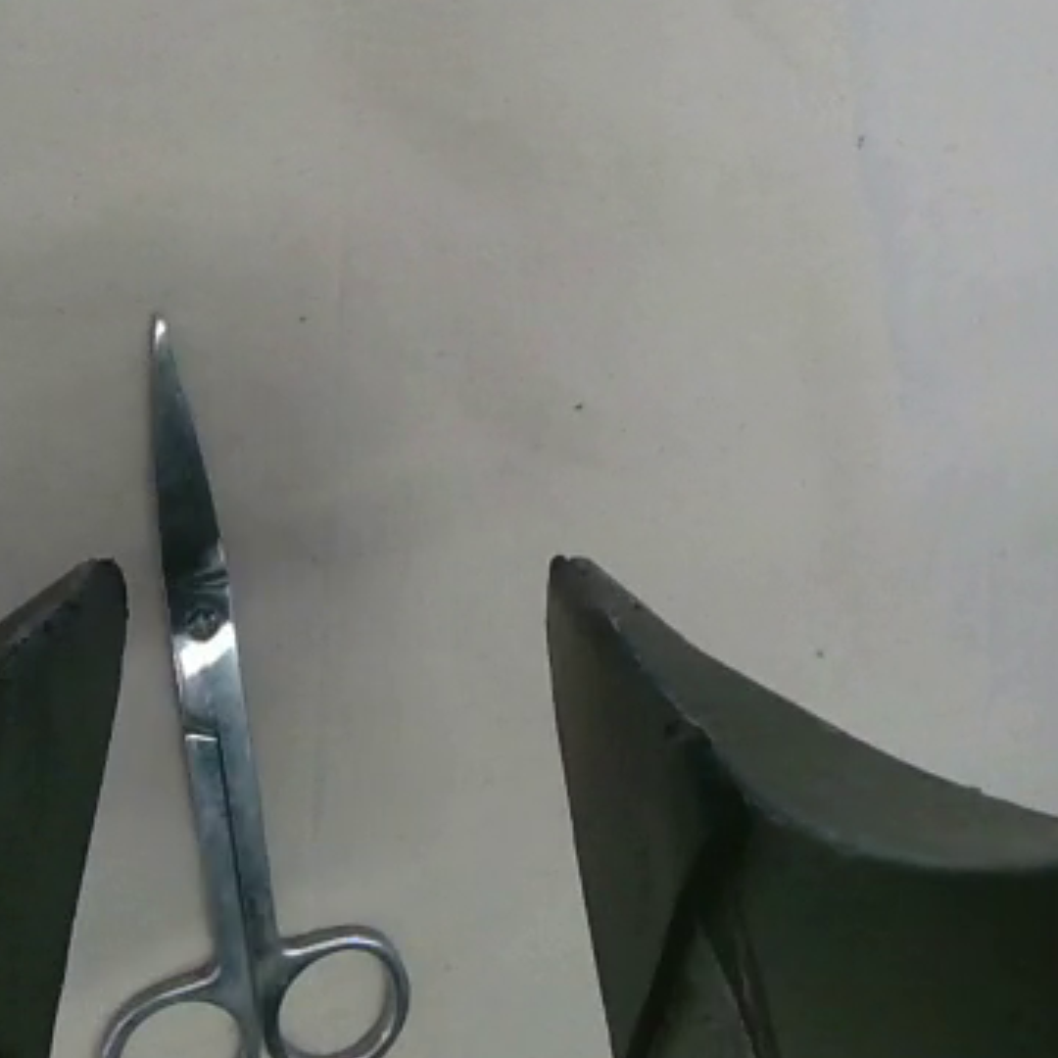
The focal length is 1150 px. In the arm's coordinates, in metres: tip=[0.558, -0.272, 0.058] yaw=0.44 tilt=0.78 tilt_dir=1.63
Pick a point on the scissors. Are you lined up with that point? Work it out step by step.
Scissors: pixel (254, 968)
Where the gripper would land if it went straight down: (272, 512)
Offset right in the picture ≈ -0.004 m
Offset up in the picture ≈ -0.078 m
Picture right, in the arm's axes = (cos(yaw), sin(yaw)) = (cos(0.44), sin(0.44)) = (0.905, 0.426)
Picture up, in the arm's axes = (-sin(yaw), cos(yaw)) = (-0.426, 0.905)
Move = offset right * picture right + offset up * picture up = -0.004 * (0.905, 0.426) + (-0.078) * (-0.426, 0.905) = (0.030, -0.072) m
Target = tip + move = (0.558, -0.272) + (0.030, -0.072) = (0.588, -0.344) m
Distance to move = sqrt(0.030^2 + (-0.072)^2) = 0.078 m
Lined up (within 0.02 m)? 0.078 >= 0.02, so no
